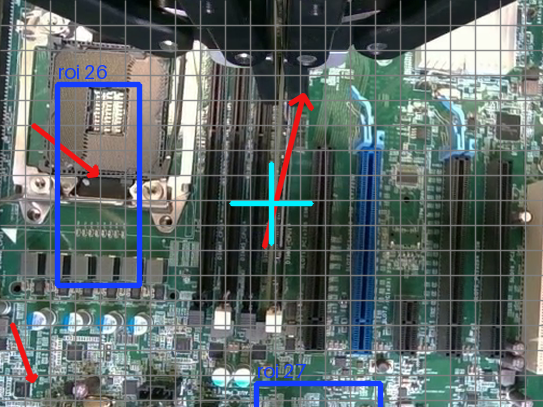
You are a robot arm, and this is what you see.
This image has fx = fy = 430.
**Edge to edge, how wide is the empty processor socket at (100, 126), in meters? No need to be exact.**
0.05 m

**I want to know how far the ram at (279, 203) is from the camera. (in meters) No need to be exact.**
0.19 m

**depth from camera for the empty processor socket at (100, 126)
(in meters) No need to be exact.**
0.18 m

